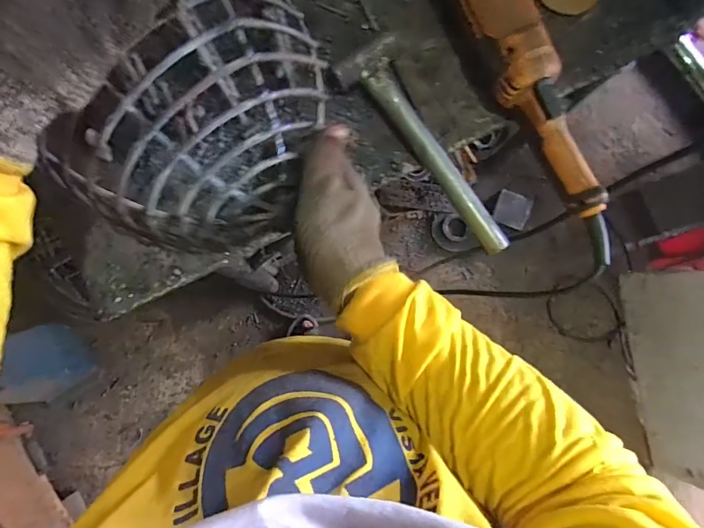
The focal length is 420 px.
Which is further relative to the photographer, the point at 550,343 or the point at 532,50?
the point at 550,343

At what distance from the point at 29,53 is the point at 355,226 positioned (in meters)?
0.20

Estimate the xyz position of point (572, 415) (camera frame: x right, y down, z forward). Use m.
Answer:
(0.145, 0.100, 0.279)

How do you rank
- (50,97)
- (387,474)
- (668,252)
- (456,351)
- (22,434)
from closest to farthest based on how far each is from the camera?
(50,97) < (387,474) < (456,351) < (22,434) < (668,252)

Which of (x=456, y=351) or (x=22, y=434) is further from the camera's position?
(x=22, y=434)

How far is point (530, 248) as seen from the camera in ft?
4.37

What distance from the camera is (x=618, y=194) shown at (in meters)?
1.24

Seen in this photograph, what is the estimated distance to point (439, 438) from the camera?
0.31m

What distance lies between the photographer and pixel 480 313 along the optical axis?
4.339 ft

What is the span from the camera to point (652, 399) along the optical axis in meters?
1.25

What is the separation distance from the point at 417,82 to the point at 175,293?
1174 mm

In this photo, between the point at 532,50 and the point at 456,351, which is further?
the point at 532,50

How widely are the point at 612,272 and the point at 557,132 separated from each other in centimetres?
113.2

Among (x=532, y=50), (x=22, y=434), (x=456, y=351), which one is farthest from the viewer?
(x=22, y=434)

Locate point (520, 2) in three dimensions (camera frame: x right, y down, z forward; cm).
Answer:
(15.3, -23.7, 38.5)

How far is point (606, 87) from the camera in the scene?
1395 millimetres

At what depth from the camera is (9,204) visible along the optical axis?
0.769ft

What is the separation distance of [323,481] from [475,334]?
0.15m

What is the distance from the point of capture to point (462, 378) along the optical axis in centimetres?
29.3

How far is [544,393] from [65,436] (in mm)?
1370

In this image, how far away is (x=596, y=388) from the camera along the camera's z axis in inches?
52.47

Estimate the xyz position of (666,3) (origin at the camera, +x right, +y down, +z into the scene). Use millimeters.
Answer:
(333, -277, 450)

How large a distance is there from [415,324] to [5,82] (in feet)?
0.88
